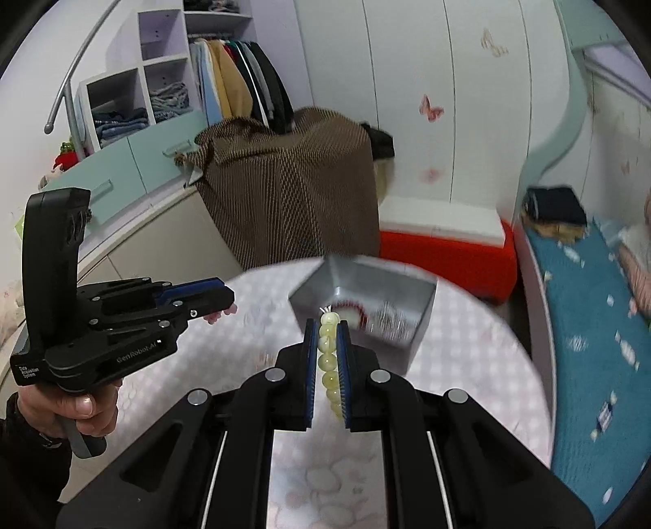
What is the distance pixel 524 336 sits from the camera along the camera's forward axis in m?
0.885

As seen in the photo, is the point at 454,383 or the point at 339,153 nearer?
the point at 454,383

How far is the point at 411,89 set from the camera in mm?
937

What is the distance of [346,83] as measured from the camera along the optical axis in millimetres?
1043

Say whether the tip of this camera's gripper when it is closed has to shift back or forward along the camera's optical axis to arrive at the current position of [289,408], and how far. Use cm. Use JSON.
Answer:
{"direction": "back", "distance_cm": 6.6}

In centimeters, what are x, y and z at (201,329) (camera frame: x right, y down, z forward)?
(-19.0, 10.0, 34.6)

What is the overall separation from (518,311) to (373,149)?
1085 mm

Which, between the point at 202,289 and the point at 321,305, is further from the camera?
the point at 321,305

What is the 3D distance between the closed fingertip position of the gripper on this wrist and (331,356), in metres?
0.015

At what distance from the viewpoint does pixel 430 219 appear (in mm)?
1088

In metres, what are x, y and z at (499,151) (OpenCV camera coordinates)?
(0.852, -0.554, 0.913)

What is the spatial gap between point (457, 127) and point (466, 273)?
27.81 inches

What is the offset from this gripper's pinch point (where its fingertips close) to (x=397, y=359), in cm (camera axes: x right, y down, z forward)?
(6.9, 5.5, 9.5)

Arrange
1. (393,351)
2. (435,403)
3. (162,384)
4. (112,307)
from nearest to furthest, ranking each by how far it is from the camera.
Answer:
(435,403) → (112,307) → (393,351) → (162,384)

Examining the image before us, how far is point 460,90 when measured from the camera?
0.828m

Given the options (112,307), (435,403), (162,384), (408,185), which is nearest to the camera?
(435,403)

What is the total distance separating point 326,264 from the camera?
1.069ft

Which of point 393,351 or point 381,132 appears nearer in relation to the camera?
point 393,351

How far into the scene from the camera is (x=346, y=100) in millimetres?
1106

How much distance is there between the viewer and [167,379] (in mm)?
275

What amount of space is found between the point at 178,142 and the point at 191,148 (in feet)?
0.206

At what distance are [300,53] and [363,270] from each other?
130.7 centimetres

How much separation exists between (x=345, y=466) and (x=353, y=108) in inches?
54.46

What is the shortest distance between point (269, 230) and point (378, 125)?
2.700 ft

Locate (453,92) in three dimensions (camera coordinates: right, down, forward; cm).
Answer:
(60.1, -80.5, 85.2)

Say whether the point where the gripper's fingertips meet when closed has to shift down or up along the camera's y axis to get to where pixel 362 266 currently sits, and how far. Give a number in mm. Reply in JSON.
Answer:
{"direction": "up", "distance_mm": 35}

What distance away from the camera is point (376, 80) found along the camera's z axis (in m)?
0.976
